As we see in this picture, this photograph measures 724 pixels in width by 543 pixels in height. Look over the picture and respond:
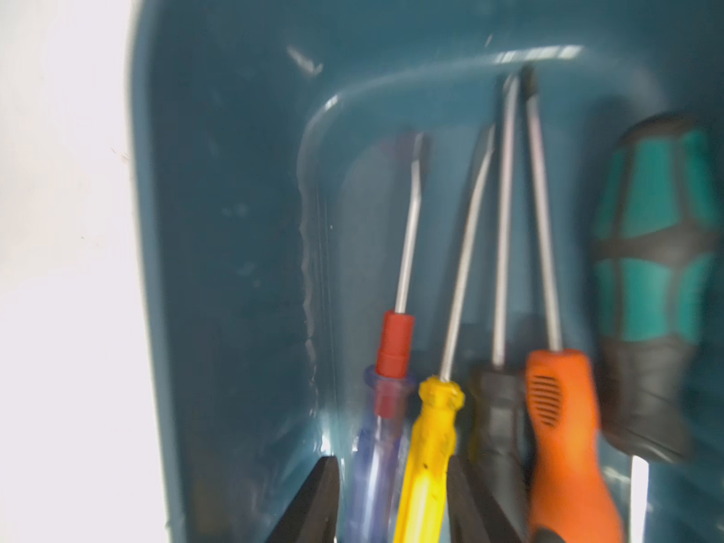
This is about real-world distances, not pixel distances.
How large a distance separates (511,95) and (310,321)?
117 millimetres

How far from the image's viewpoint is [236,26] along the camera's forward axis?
8.8 cm

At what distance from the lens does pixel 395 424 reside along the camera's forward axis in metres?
0.125

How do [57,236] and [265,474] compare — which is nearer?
[265,474]

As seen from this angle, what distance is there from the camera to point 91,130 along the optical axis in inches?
6.59

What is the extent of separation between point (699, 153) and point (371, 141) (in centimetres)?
10.5

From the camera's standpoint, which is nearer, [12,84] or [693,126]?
[693,126]

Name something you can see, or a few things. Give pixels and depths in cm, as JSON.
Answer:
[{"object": "orange screwdriver", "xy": [560, 424], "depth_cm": 9.8}, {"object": "teal-and-grey screwdriver", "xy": [655, 263], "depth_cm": 8.6}, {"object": "dark grey screwdriver", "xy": [497, 412], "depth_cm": 10.4}, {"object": "red cap", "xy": [391, 347], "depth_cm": 11.8}, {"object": "yellow-handled screwdriver", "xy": [431, 451], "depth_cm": 11.3}]

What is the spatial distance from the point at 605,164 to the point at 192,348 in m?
0.150

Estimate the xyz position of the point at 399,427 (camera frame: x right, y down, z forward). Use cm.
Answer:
(1.6, 6.3, 12.6)

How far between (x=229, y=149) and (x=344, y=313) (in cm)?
7.3

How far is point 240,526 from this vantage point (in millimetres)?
95

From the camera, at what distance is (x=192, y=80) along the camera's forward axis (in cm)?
8.4

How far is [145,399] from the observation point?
16.2 centimetres

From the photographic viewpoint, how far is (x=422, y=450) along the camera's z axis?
4.51 inches

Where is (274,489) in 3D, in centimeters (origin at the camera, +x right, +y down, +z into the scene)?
(-3.3, 7.9, 11.3)

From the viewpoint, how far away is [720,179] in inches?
3.39

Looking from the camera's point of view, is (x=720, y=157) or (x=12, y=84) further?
(x=12, y=84)
